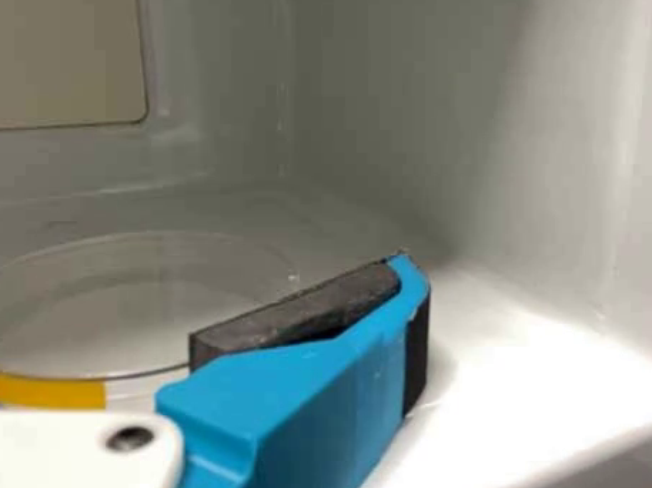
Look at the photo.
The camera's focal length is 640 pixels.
Is the spot at (631, 410) further back in the scene than the spot at (530, 3)?
no

Is the spot at (569, 440) further back in the scene than the spot at (612, 253)?
no

Is the spot at (535, 364) further back in the scene than the spot at (480, 251)?
no

distance the spot at (569, 440) and the spot at (631, 410)
In metres, please.
About 0.022 metres, straight-line.

Find the distance between the spot at (642, 356) and the camera. In metres, please.
Roughly 0.182 metres.

